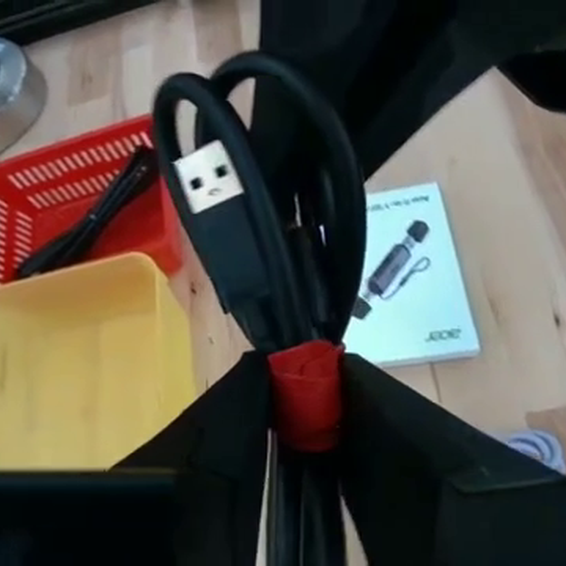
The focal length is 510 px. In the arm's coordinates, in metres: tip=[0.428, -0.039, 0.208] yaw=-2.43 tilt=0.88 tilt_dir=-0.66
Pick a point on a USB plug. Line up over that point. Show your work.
USB plug: at (209, 173)
Spot straight below the gripper: (306, 377)
Error right in the picture ≈ -0.013 m
Error up in the picture ≈ 0.032 m
Picture right, in the arm's axes = (cos(yaw), sin(yaw)) = (cos(-2.43), sin(-2.43)) = (-0.757, -0.653)
Picture up, in the arm's axes = (-sin(yaw), cos(yaw)) = (0.653, -0.757)
Move = error right * picture right + error up * picture up = -0.013 * (-0.757, -0.653) + 0.032 * (0.653, -0.757) = (0.031, -0.016) m
Goal = tip + move = (0.428, -0.039) + (0.031, -0.016) = (0.459, -0.055) m
Length of the move = sqrt(0.031^2 + (-0.016)^2) = 0.035 m
Already lined up (within 0.02 m)? 0.035 >= 0.02, so no
